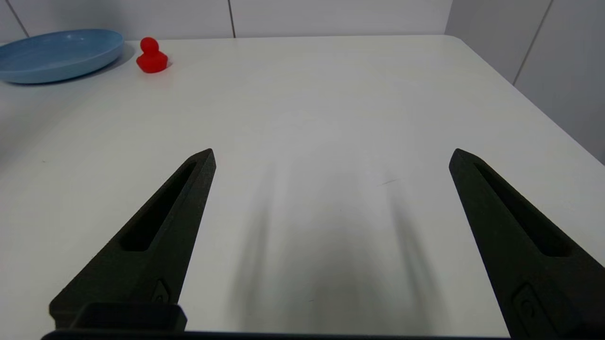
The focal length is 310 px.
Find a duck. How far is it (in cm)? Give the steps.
Position in the image: (152, 57)
Edge pixels: (138, 64), (159, 50)
Size in the image = √((159 - 138)² + (64 - 50)²) = 25 px
Actual size ≈ 3.8 cm
Distance = focal length × actual size / size in the image = 310 × 3.8 / 25 = 47.1 cm
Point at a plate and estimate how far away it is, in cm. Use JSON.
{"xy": [56, 54], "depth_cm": 50.5}
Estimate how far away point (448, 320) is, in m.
0.179
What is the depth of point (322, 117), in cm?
35.4
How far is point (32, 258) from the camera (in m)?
0.217
